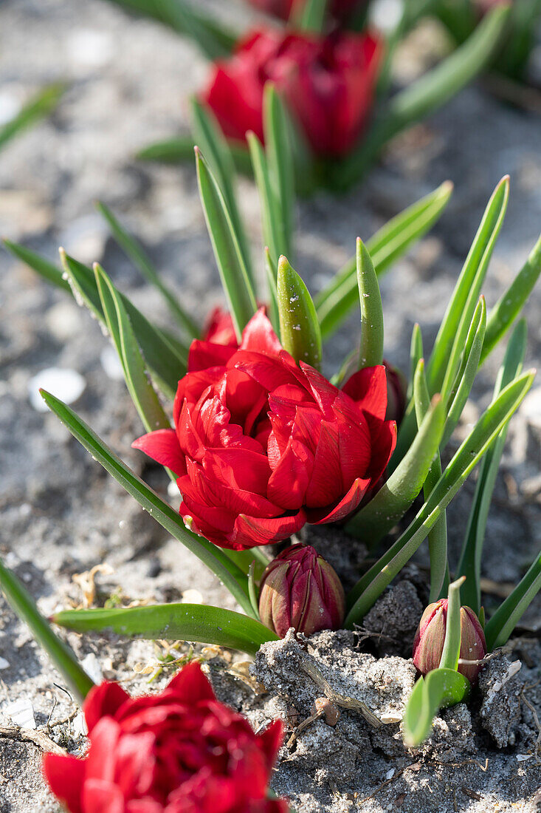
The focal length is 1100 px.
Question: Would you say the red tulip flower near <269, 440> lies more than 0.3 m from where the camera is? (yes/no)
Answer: No

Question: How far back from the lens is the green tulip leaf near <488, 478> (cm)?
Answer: 27.1 cm

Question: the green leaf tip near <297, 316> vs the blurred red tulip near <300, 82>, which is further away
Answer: The blurred red tulip

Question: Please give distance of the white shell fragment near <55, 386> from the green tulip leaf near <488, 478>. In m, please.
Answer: 0.150 m

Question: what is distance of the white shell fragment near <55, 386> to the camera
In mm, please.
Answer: 354 mm

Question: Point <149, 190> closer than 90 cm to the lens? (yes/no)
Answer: Yes

